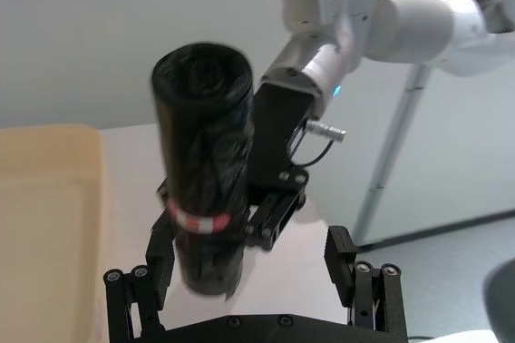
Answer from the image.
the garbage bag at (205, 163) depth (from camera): 13.9 cm.
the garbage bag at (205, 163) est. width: 3.4 cm.
